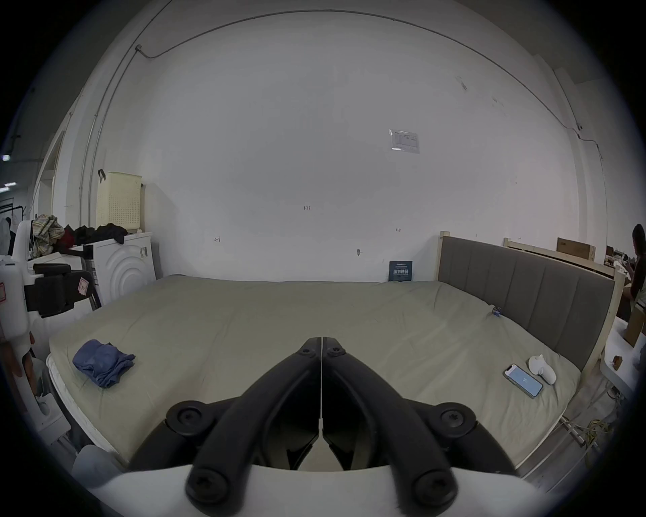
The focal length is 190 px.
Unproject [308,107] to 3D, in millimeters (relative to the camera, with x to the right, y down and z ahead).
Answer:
(-105, -1049, 1050)

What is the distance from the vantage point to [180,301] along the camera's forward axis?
0.764m

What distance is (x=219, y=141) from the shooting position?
3.557 feet

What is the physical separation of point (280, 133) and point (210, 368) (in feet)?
4.365

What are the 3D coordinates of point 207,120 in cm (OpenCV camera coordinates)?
(-89.3, -107.2, 104.2)

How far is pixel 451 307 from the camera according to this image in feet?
2.356

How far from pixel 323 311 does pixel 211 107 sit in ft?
5.505

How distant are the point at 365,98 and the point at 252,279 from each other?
1.536 m

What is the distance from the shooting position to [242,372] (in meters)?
0.414

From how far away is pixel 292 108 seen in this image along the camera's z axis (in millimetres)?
1050

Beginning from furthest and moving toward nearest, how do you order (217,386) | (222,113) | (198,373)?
(222,113), (198,373), (217,386)

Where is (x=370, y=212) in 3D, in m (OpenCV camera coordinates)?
(0.310, -0.301, 1.193)

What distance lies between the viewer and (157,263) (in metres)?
1.241

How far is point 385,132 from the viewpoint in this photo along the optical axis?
108.8cm

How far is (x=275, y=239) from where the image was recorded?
48.01 inches

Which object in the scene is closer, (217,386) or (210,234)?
(217,386)

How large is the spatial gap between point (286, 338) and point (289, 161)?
104.9cm

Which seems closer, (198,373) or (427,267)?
(198,373)

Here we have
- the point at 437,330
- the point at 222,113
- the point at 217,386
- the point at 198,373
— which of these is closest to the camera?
the point at 217,386

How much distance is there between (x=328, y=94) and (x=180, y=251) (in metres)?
1.616

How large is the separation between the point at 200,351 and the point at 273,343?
0.238 metres

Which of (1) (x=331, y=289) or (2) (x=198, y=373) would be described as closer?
(2) (x=198, y=373)

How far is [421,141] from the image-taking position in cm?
109.3
